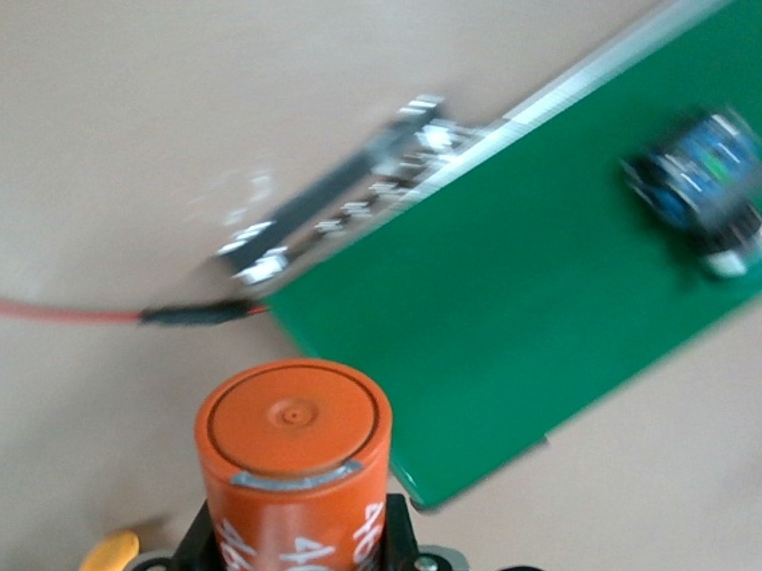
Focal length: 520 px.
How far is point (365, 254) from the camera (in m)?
0.227
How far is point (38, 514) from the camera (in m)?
0.321
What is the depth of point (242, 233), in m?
0.283
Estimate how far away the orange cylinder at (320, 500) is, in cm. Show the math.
Physical size ≈ 4.2 cm
Edge pixels: (207, 500), (384, 500)
Size in the image = 384 - 207 = 177 px
Distance from the camera = focal length · physical size / size in the image = 520 · 4.2 / 177 = 12.3 cm
